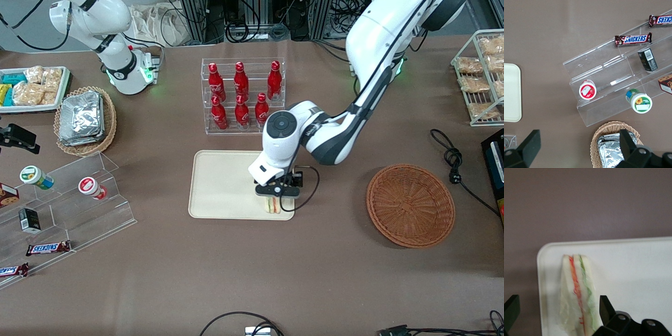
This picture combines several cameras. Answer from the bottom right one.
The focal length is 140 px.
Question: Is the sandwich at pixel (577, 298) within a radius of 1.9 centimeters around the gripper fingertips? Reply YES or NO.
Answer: NO.

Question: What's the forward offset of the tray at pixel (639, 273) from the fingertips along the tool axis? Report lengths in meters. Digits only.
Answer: 0.114

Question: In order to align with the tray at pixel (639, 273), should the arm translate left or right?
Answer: right

